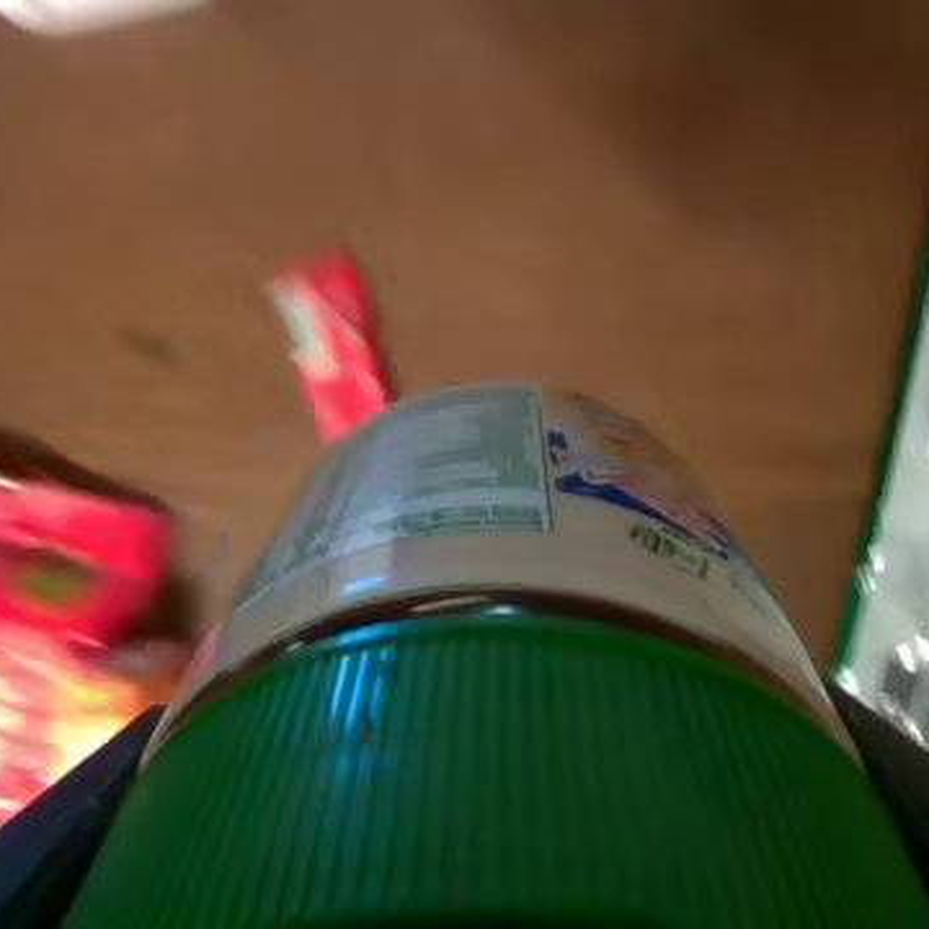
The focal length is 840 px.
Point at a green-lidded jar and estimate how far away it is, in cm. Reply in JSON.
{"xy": [499, 731], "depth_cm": 5.4}
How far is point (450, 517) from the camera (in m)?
0.076
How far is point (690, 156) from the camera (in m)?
0.315
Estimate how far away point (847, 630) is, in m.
0.322
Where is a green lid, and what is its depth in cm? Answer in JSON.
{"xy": [465, 770], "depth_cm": 5.1}
